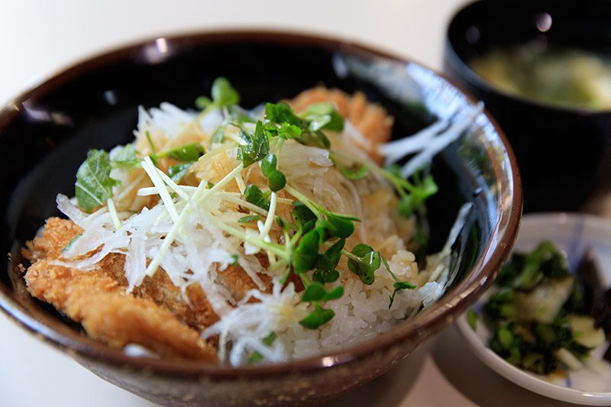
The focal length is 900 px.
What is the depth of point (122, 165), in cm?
29.1
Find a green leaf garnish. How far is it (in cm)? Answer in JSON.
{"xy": [94, 181], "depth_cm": 28.6}
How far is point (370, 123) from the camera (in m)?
0.34
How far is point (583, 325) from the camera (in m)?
0.31
